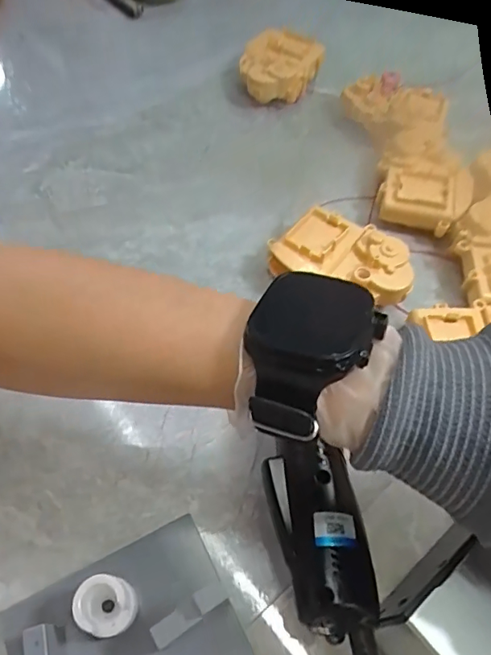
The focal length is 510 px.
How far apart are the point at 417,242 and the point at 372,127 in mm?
130

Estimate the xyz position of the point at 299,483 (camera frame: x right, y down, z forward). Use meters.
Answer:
(0.028, 0.082, 0.266)

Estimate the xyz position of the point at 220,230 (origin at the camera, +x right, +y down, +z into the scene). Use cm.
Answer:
(-2.1, -8.1, 42.4)

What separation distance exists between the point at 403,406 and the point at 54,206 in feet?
1.284

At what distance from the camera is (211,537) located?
0.293 metres

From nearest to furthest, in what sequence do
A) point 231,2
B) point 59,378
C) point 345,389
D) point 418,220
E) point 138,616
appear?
point 345,389 < point 59,378 < point 138,616 < point 418,220 < point 231,2

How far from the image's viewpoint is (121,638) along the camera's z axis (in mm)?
254

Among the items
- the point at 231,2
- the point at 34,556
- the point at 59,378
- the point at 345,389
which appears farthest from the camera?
the point at 231,2

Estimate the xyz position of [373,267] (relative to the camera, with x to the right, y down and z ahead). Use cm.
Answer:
(9.1, -4.2, 35.8)

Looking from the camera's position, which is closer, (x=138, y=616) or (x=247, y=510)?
(x=138, y=616)

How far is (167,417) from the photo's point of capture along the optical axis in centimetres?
32.6

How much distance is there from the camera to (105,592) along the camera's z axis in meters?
0.254

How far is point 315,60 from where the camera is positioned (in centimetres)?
52.2

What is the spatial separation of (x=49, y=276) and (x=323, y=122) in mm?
406

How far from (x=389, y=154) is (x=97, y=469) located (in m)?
0.345

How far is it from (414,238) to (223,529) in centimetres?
27.7

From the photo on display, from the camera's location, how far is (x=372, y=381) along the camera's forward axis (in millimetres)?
173

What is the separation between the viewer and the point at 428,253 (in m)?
0.416

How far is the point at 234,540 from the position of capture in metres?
0.294

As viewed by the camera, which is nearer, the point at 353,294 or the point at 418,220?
the point at 353,294

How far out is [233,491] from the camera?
0.305m

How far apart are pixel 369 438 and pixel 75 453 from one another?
0.207 meters

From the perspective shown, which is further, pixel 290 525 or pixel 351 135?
pixel 351 135
